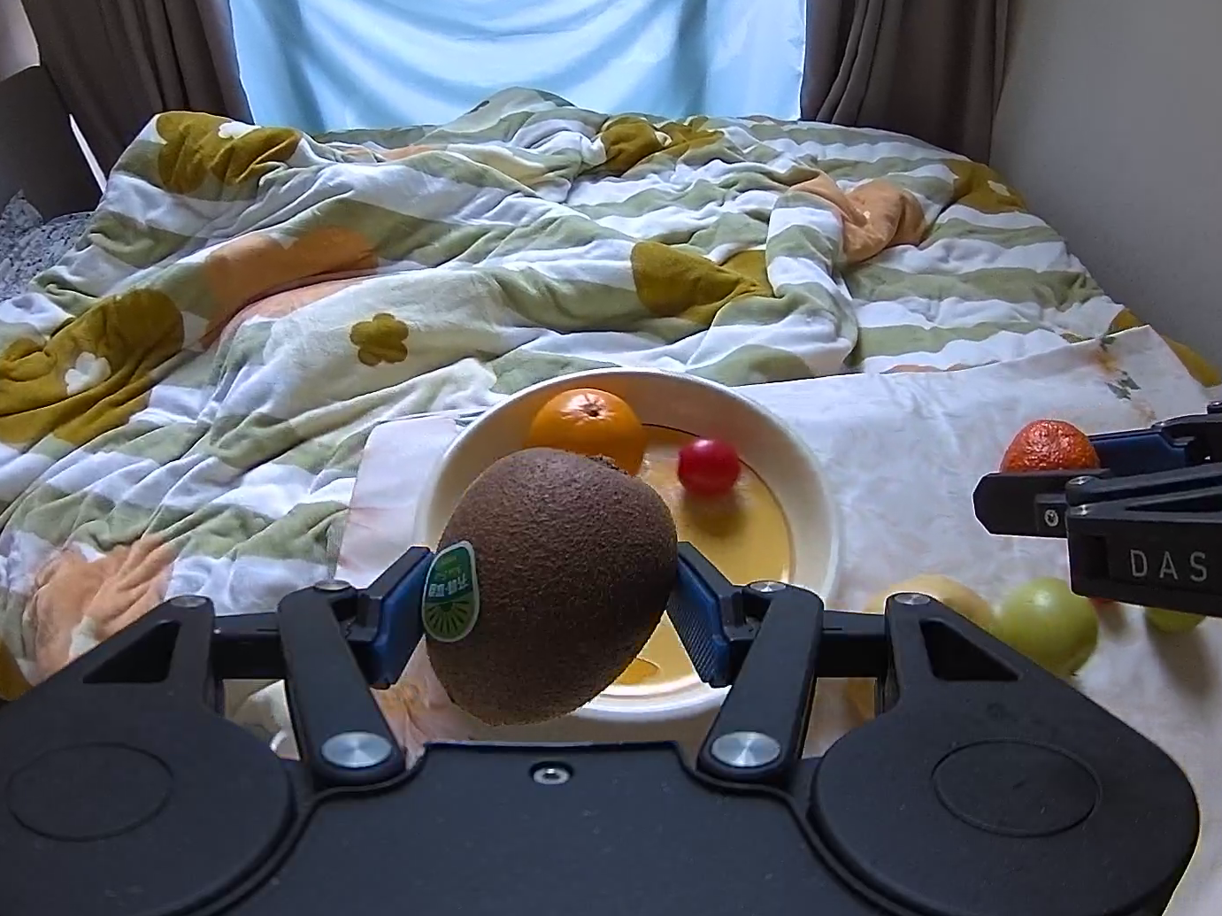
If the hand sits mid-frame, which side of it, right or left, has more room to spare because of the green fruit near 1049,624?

left

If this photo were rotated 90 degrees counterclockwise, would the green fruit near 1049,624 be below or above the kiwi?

above

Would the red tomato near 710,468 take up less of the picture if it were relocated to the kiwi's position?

no

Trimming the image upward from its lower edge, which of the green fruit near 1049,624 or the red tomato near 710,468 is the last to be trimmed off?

the red tomato

